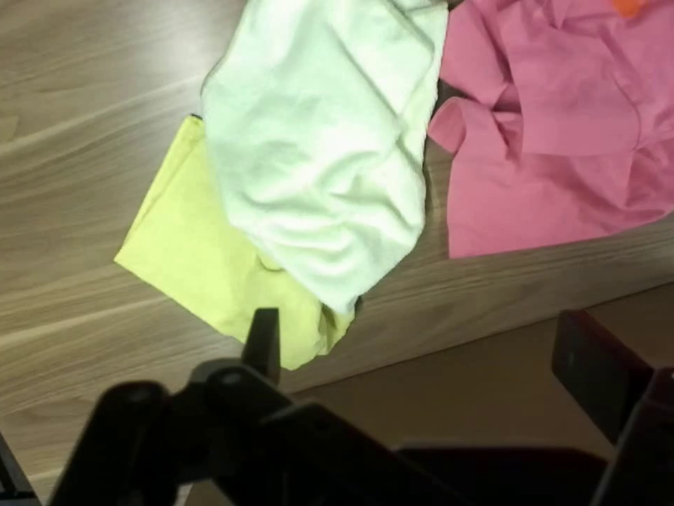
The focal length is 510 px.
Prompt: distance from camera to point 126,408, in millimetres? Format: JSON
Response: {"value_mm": 101}

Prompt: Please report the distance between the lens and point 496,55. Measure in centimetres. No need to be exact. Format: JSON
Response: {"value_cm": 39}

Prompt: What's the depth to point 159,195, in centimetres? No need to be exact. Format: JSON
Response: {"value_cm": 46}

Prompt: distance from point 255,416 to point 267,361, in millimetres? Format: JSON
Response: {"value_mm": 28}

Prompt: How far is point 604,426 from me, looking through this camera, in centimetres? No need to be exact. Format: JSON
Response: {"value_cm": 14}

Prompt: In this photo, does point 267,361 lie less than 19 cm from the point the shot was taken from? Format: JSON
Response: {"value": true}

